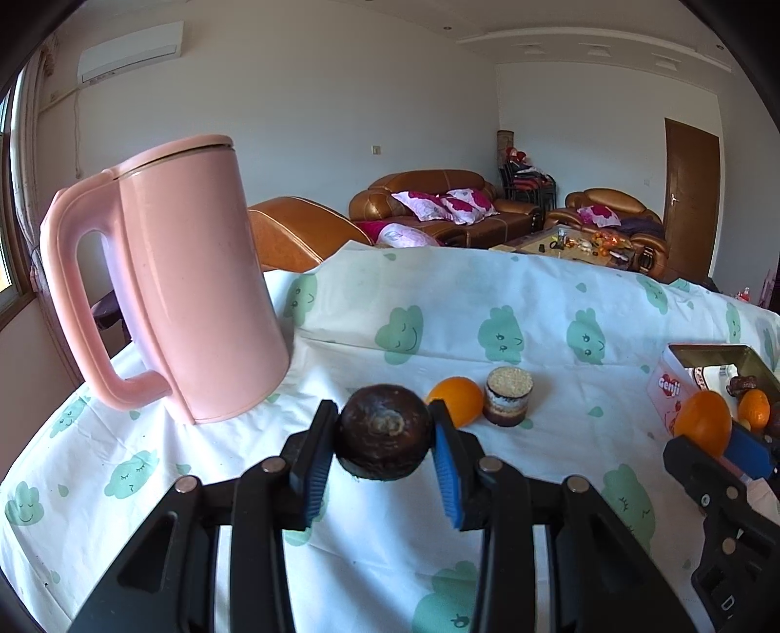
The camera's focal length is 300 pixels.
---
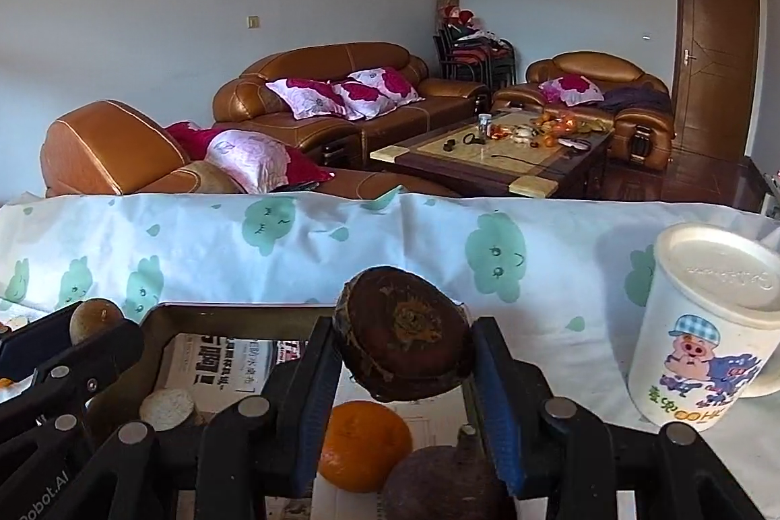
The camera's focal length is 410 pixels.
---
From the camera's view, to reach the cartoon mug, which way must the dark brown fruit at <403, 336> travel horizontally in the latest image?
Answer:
right
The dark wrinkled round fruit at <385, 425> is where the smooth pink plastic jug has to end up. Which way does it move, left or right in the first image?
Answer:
right
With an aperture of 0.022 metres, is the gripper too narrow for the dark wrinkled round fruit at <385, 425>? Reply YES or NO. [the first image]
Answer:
YES.
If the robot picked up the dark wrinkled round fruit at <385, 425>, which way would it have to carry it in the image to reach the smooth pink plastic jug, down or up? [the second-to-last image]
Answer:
up
